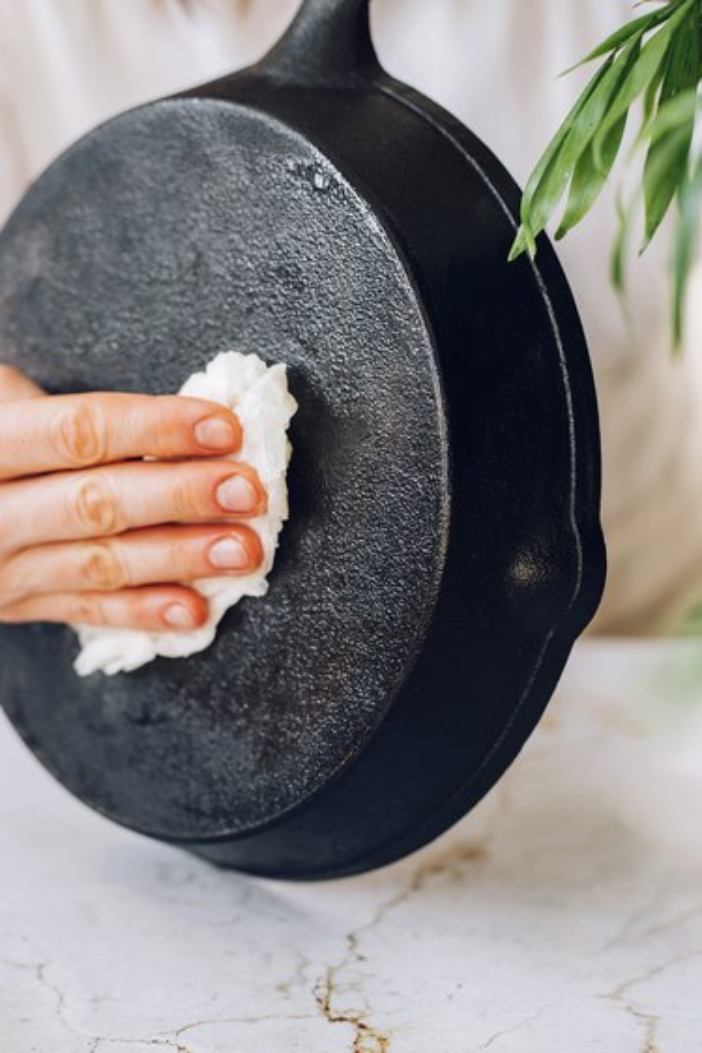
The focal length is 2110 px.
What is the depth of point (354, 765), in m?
0.65
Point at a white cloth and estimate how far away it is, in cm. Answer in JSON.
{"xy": [270, 467], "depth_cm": 66.2}
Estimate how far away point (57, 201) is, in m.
0.73
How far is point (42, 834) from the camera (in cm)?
77.8
